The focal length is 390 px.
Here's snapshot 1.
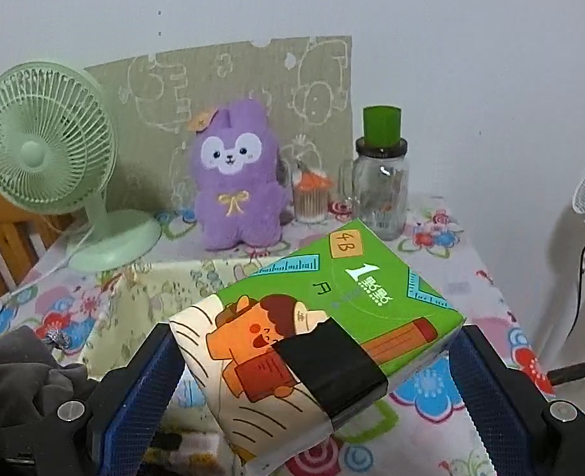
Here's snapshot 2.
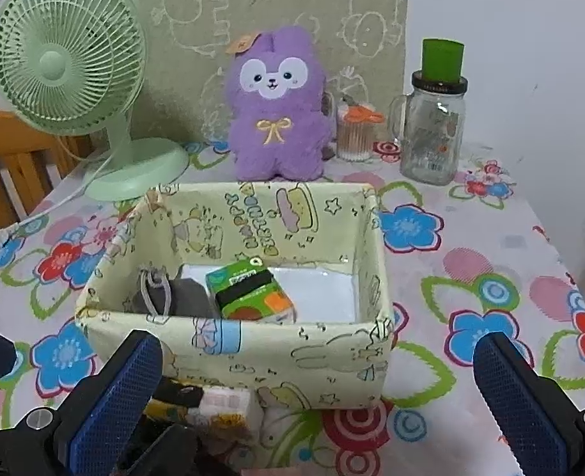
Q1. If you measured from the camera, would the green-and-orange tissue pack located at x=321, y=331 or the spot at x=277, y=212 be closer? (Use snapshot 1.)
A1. the green-and-orange tissue pack located at x=321, y=331

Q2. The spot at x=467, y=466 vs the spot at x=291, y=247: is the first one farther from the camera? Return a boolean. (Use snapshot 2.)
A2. false

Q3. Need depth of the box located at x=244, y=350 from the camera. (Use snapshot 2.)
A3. ~21.2 cm

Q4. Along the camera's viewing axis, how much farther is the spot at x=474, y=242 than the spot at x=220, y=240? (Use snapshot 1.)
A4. ~15.8 cm

